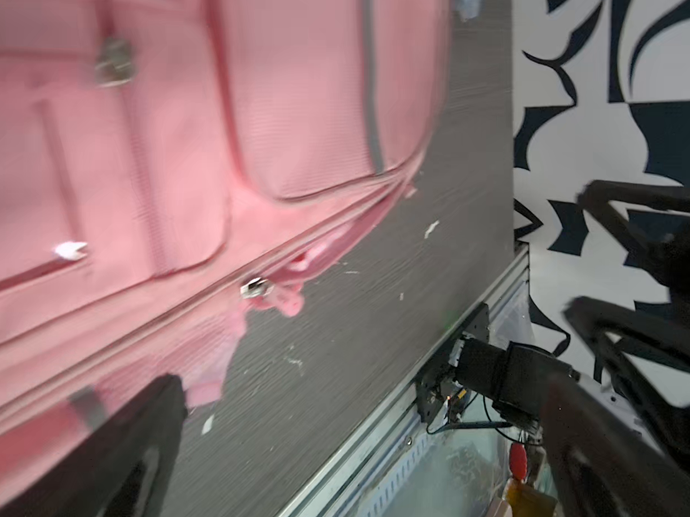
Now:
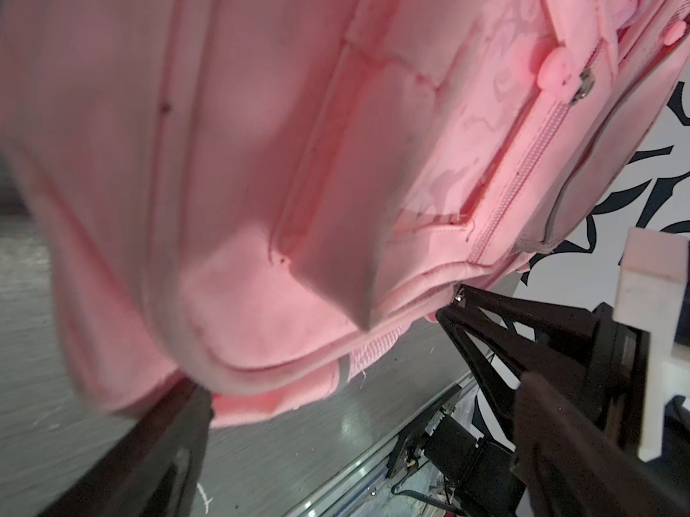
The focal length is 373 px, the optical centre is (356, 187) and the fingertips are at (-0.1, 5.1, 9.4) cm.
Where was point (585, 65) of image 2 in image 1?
[101, 37]
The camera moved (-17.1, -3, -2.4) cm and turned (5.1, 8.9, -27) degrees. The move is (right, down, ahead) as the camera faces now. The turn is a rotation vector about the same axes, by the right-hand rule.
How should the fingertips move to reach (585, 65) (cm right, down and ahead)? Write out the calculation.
Same point in image 1: (101, 37)
Lens distortion: small
Corrected for the turn = (101, 37) rotated by (-5.1, -8.9, 27) degrees = (122, -58)
Parallax in x = 122 - 585 = -463 px
Pixels from centre = 122 - 356 = -234 px
Depth = (focal length · move right - pixels from centre · move ahead) / parallax = (373 · (-17.1) - (-234) · (-2.4)) / (-463) = (-6378.3 - 561.6) / (-463) = -6939.9 / (-463) = 15.0 cm
Right of the camera ≈ 9.2 cm
Down from the camera ≈ -4.6 cm
From the fingertips = (right, down, depth) - fingertips = (9.2, -4.6, 15.0) - (-0.1, 5.1, 9.4) = (9.3, -9.7, 5.6) cm
Between the fingers? no
